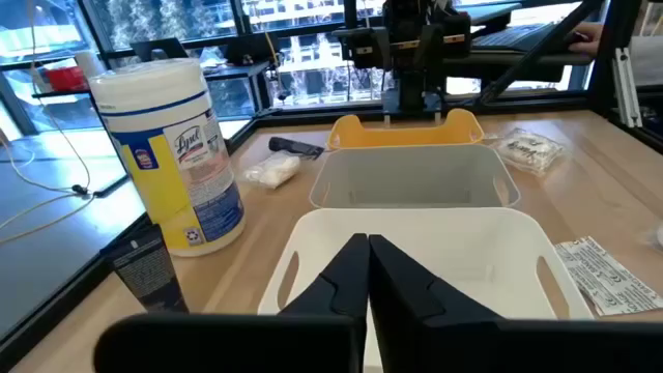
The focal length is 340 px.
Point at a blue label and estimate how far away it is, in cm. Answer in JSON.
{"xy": [220, 212], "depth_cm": 39.4}
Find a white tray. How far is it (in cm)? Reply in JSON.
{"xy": [480, 247], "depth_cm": 28.9}
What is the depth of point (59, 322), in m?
0.335
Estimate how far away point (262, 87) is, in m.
2.315
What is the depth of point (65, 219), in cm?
227.7
